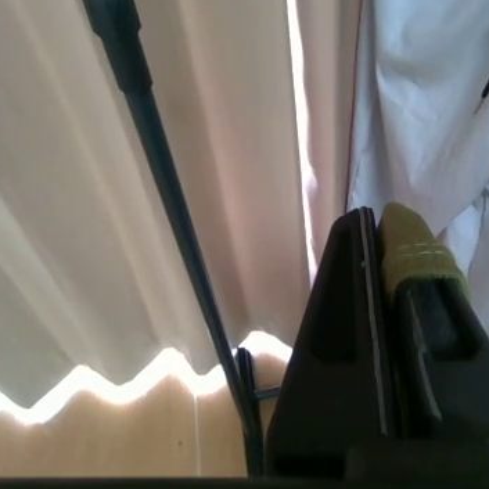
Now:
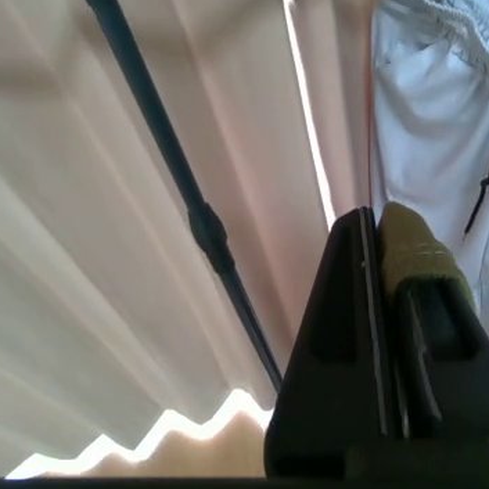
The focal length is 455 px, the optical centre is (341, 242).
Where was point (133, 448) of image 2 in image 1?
[28, 406]
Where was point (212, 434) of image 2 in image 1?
[132, 398]
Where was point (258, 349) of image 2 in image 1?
[182, 249]
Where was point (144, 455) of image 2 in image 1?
[43, 417]
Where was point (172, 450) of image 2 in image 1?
[79, 414]
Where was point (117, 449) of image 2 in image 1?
[9, 407]
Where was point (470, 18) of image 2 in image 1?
out of view
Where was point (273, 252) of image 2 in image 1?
[223, 156]
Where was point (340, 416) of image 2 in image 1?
on the gripper
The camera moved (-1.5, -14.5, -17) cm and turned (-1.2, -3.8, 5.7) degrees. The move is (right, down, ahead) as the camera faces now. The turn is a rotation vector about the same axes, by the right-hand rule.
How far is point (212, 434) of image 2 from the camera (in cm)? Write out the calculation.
Match in image 1: (132, 398)
Lens distortion: small
Corrected for the turn = (132, 398) rotated by (1.2, 3.8, -5.7) degrees = (184, 401)
Parallax in y = 401 - 434 = -33 px
Pixels from centre = 401 - 242 = 159 px
Depth = (focal length × move down - pixels from centre × move ahead) / parallax = (455 × (-14.5) - 159 × (-17)) / (-33) = (-6597.5 - (-2703)) / (-33) = -3894.5 / (-33) = 118.0 cm
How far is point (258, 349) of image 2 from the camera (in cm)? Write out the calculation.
Match in image 1: (182, 249)
Lens distortion: small
Corrected for the turn = (182, 249) rotated by (1.2, 3.8, -5.7) degrees = (216, 253)
Parallax in y = 253 - 349 = -96 px
Pixels from centre = 253 - 242 = 11 px
Depth = (focal length × move down - pixels from centre × move ahead) / parallax = (455 × (-14.5) - 11 × (-17)) / (-96) = (-6597.5 - (-187)) / (-96) = -6410.5 / (-96) = 66.8 cm
